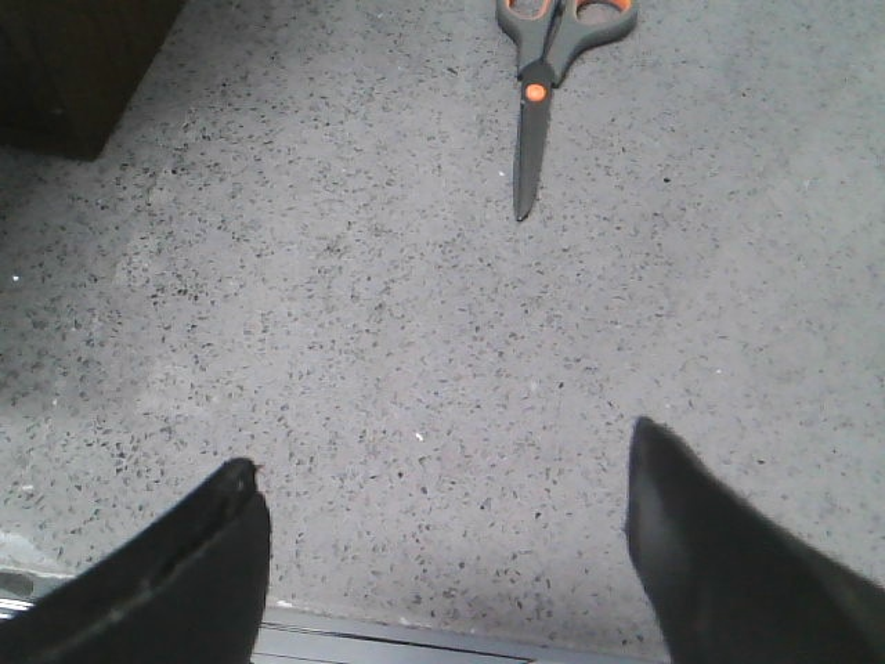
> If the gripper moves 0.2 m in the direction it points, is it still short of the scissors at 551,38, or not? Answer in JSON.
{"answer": true}
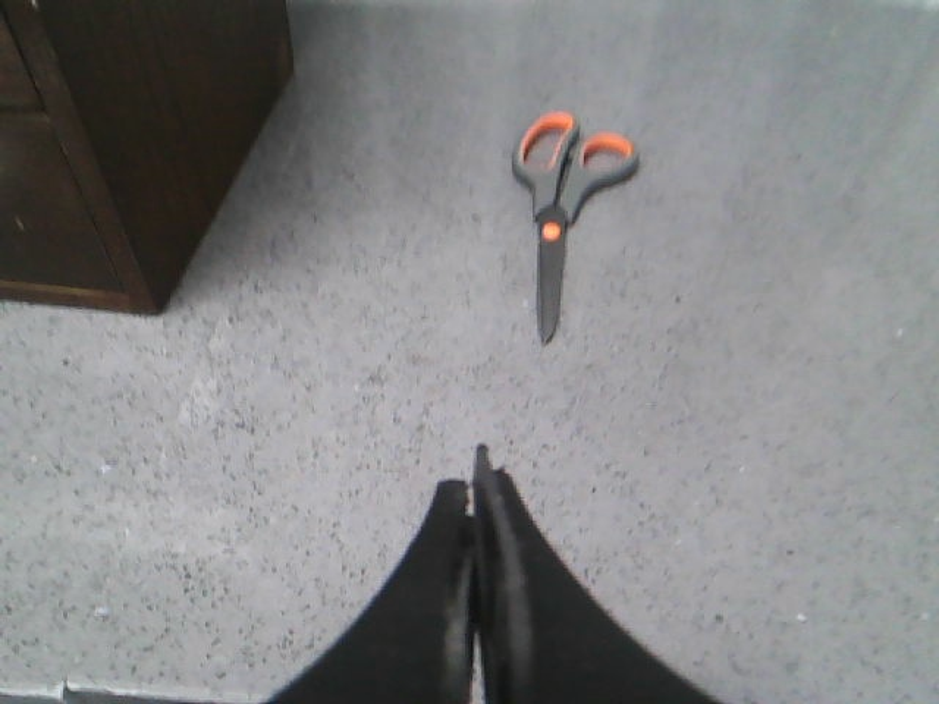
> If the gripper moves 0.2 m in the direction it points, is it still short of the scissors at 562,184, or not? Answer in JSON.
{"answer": true}
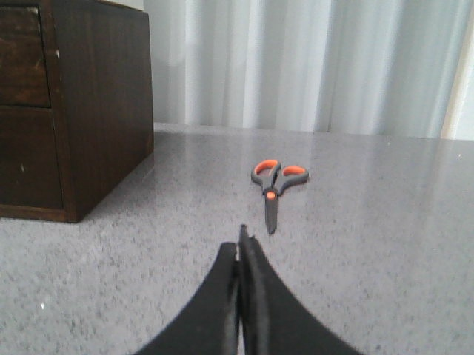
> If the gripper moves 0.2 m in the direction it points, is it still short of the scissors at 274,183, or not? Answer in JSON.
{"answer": true}
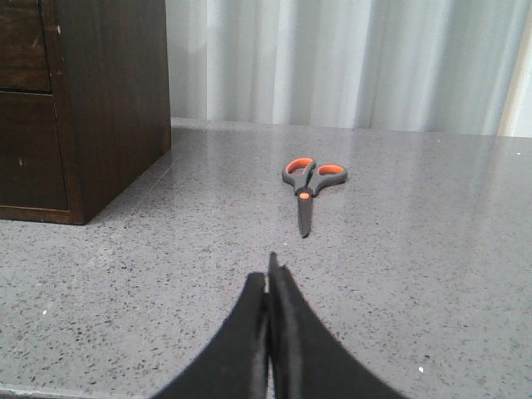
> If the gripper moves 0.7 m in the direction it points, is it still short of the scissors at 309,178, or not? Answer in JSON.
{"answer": false}
